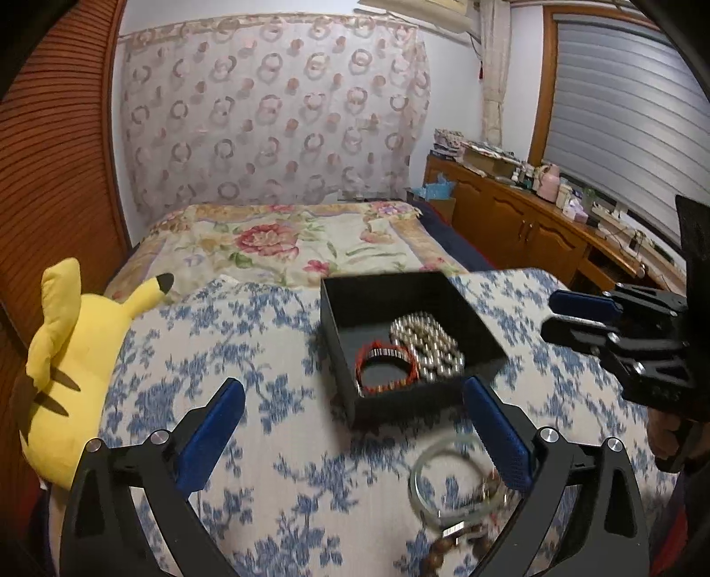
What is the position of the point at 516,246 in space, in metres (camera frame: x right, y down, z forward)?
(0.952, -0.330, 1.382)

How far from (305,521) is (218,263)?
2.881ft

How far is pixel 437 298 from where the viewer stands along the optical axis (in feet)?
0.93

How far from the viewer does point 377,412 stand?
0.587ft

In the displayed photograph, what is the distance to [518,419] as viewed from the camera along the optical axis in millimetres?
75

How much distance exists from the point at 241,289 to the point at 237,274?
8.61 inches

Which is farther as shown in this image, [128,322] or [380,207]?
[380,207]

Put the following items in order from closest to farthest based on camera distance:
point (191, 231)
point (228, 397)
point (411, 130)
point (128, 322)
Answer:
point (228, 397), point (128, 322), point (191, 231), point (411, 130)

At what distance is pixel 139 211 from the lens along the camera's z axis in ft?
5.00

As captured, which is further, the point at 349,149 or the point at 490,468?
the point at 349,149

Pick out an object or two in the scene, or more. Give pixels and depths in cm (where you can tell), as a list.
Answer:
- brown bead bracelet [457, 544]
- wooden cabinet [524, 227]: 130.4 cm
- red bead bracelet [385, 369]
- flowered quilt [289, 240]: 103.1 cm
- yellow plush toy [67, 355]
- clear bangle [453, 484]

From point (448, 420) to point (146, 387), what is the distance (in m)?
0.28

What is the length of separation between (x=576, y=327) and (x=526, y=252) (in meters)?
1.50

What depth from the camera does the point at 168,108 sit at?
117.3 cm

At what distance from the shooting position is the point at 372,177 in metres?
2.01

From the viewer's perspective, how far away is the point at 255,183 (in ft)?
5.83

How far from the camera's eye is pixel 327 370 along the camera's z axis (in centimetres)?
23.8

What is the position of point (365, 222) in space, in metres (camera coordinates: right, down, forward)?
(0.051, -0.368, 1.220)
